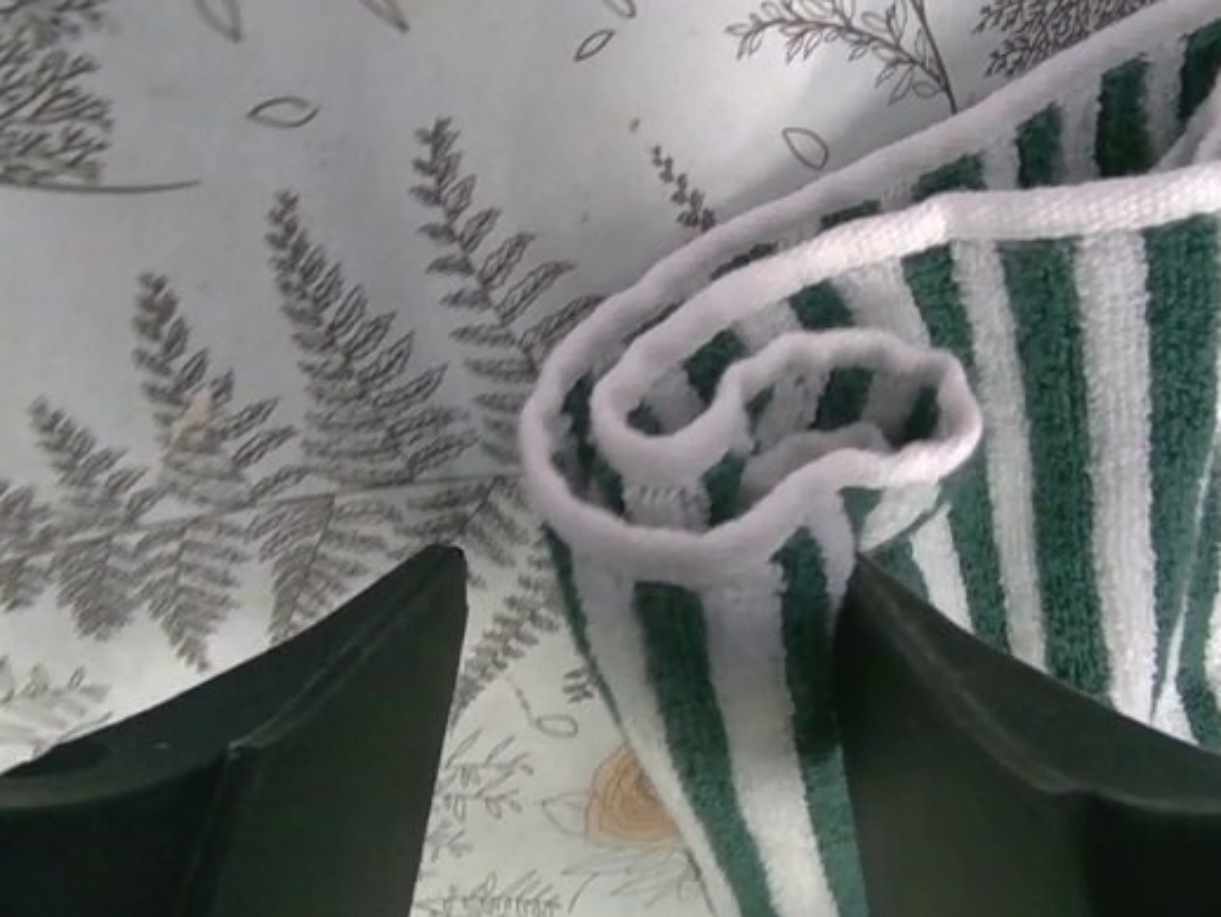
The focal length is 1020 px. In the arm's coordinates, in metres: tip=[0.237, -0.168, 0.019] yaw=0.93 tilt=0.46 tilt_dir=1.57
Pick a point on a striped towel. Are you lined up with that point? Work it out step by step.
Striped towel: pixel (1172, 359)
Where the gripper would land: (641, 571)
Offset right in the image ≈ 0.073 m
Offset up in the image ≈ 0.029 m
Image right, in the arm's axes = (cos(yaw), sin(yaw)) = (cos(0.93), sin(0.93)) = (0.598, 0.802)
Image up, in the arm's axes = (-sin(yaw), cos(yaw)) = (-0.802, 0.598)
Move = offset right * image right + offset up * image up = 0.073 * (0.598, 0.802) + 0.029 * (-0.802, 0.598) = (0.020, 0.076) m
Target = tip + move = (0.237, -0.168) + (0.020, 0.076) = (0.257, -0.092) m
Length of the move = sqrt(0.020^2 + 0.076^2) = 0.079 m
Lined up (within 0.02 m)? 0.079 >= 0.02, so no
